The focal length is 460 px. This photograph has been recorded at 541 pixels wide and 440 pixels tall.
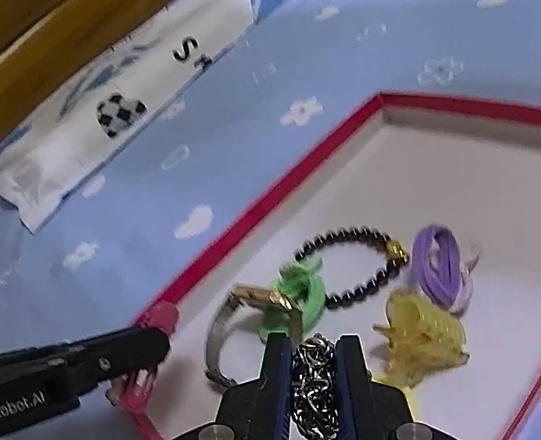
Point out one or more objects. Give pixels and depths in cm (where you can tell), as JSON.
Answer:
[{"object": "silver chain", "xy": [315, 389]}, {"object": "wooden headboard", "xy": [17, 17], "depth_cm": 83.0}]

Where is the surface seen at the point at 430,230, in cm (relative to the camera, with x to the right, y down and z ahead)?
(8.2, 0.5, 22.4)

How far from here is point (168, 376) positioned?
0.873 ft

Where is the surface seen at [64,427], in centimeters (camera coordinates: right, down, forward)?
(-14.7, 14.3, 27.4)

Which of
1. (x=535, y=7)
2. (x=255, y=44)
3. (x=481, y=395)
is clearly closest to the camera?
(x=481, y=395)

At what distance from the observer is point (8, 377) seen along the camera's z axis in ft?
0.43

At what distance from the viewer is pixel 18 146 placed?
0.74 m

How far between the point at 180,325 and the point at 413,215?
16.5cm

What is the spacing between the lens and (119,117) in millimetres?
640

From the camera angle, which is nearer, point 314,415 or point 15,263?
point 314,415

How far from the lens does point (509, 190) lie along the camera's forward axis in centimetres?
24.5

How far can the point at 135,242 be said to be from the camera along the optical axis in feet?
1.33

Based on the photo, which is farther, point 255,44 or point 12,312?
point 255,44

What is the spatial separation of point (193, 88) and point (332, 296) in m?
0.49

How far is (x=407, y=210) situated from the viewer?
27.8 cm

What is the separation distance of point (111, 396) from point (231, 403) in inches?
6.19

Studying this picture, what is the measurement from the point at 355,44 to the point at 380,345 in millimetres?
381

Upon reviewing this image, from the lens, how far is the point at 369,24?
51.3 cm
